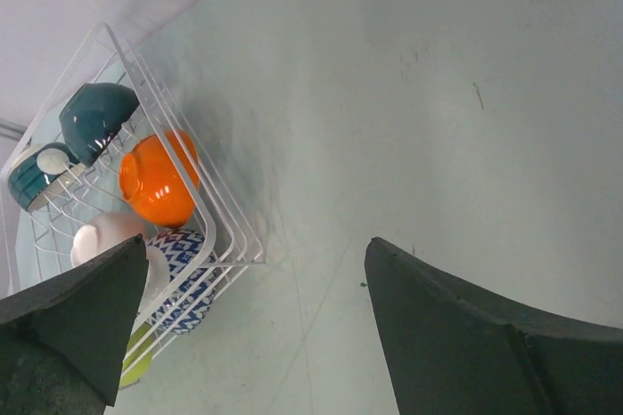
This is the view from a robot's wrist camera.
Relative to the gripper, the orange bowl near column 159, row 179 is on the left.
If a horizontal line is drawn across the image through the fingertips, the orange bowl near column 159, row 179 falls above it.
